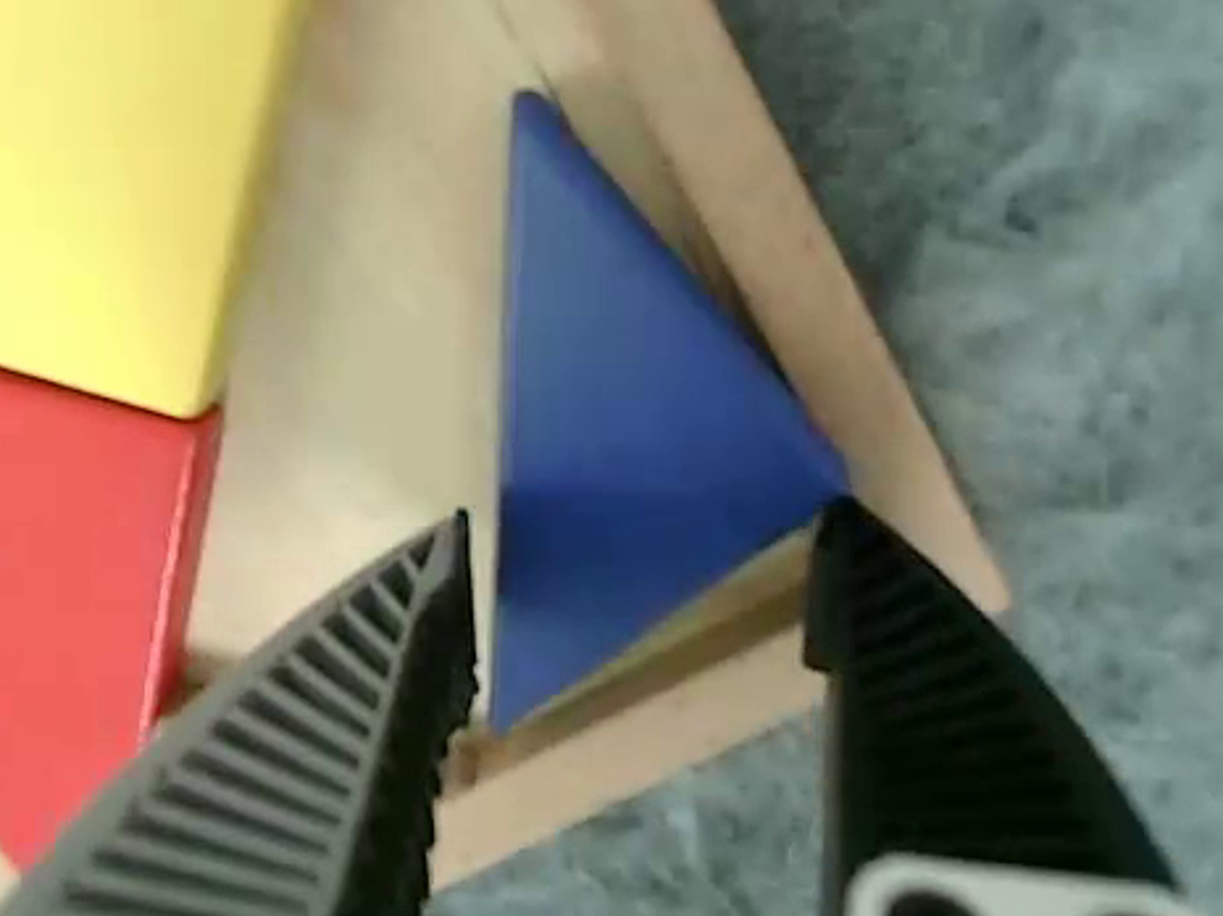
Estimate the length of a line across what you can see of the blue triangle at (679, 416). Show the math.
True span ~ 2.8 cm
Edges: (506, 410), (809, 421)
Span in the image = sqrt((809 - 506)**2 + (421 - 410)**2) = 303 px
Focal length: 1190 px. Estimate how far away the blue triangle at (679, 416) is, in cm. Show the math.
Depth = focal length * true span / span in the image = 1190 * 2.8 / 303 = 11.0 cm
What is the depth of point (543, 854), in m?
0.142
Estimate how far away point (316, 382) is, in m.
0.118
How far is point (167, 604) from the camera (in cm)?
11.9
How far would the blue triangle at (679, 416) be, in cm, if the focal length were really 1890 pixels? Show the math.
Depth = focal length * true span / span in the image = 1890 * 2.8 / 303 = 17.5 cm
